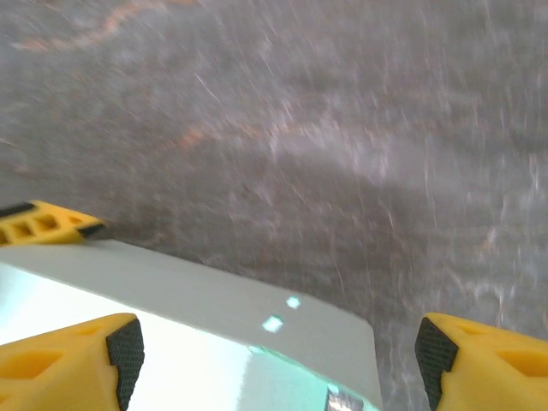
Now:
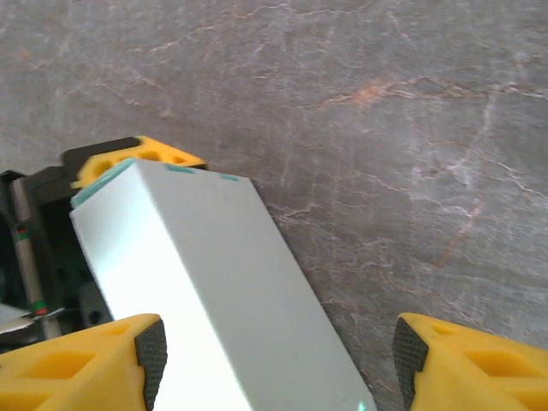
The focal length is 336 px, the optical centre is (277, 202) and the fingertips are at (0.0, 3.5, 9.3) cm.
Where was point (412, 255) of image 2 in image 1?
[239, 264]
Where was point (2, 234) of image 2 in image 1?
out of view
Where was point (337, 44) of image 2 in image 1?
[162, 101]
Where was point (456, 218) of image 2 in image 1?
[265, 229]
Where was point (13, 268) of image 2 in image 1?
out of view
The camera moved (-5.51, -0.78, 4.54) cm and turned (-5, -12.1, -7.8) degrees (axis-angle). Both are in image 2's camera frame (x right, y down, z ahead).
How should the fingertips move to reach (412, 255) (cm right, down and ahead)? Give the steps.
In image 1: (239, 264)
Lens distortion: small
With the camera's turn undone = (239, 264) rotated by (5, 12.1, 7.8) degrees = (304, 233)
Disparity in x = 304 − 412 = -108 px
Pixels from centre = 304 − 277 = 27 px
Depth = (focal length × move right − pixels from centre × move ahead) ÷ disparity = (336 × (-5.51) − 27 × 4.54) ÷ (-108) = (-1851.36 − 122.58) ÷ (-108) = -1973.94 ÷ (-108) = 18.3 cm
Right of the camera = (x − centre x) × depth ÷ focal length = (412 − 277) × 18.3 ÷ 336 = 7.4 cm
Down from the camera = (y − centre y) × depth ÷ focal length = (255 − 202) × 18.3 ÷ 336 = 2.9 cm
From the fingertips = (right, down, depth) − fingertips = (7.4, 2.9, 18.3) − (0.0, 3.5, 9.3) = (7.4, -0.6, 9.0) cm
Between the fingers? no
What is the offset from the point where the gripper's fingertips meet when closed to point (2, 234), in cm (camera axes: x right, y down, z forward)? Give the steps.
In image 1: out of view, so can't triangulate
Depth ≈ 16.0 cm
Right of the camera = (x − centre x) × depth ÷ focal length = (2 − 277) × 16.0 ÷ 336 = -13.1 cm
Down from the camera = (y − centre y) × depth ÷ focal length = (234 − 202) × 16.0 ÷ 336 = 1.5 cm
From the fingertips = (right, down, depth) − fingertips = (-13.1, 1.5, 16.0) − (0.0, 3.5, 9.3) = (-13.1, -2.0, 6.7) cm
Between the fingers? no
